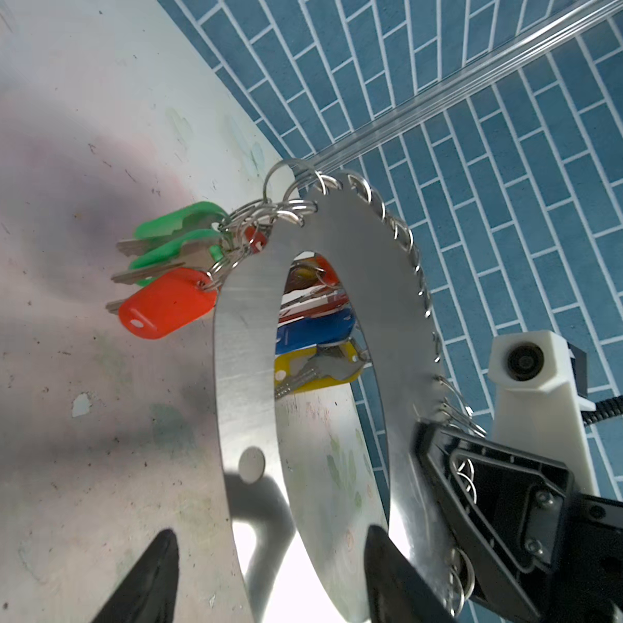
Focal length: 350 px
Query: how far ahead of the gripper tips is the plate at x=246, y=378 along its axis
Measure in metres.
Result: 0.017
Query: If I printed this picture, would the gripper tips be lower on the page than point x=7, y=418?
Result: yes
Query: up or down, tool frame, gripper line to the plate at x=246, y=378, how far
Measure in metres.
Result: up: 0.038
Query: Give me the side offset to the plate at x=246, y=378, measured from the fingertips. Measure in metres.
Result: left: 0.005
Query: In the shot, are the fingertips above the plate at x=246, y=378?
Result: no
